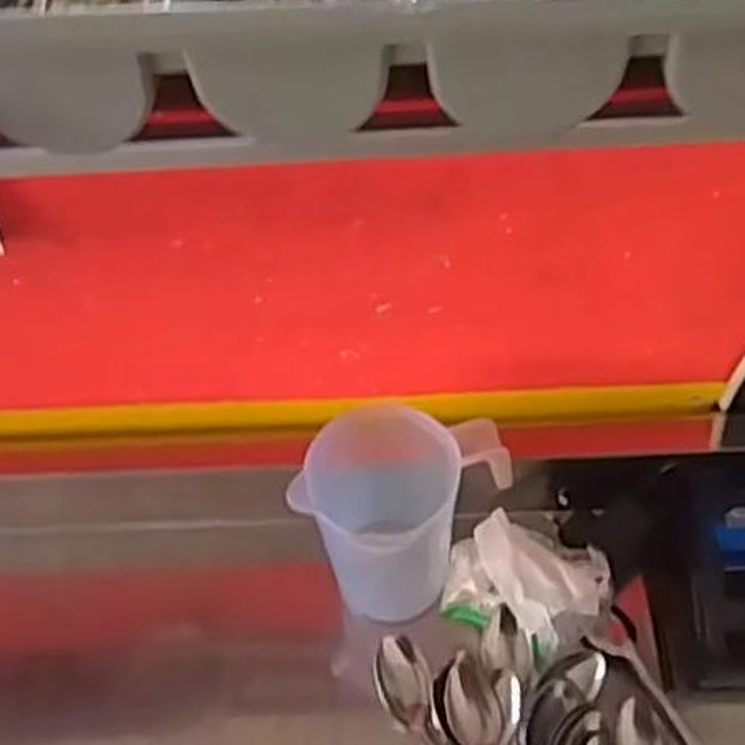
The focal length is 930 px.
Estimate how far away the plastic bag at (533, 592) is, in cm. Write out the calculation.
Endpoints: (454, 545), (603, 622)
Actual size ~ 13.3 cm
Size in pixels = sqrt((603 - 454)**2 + (622 - 545)**2) = 168 px
Distance from the camera = focal length * actual size / size in pixels = 930 * 13.3 / 168 = 73.6 cm
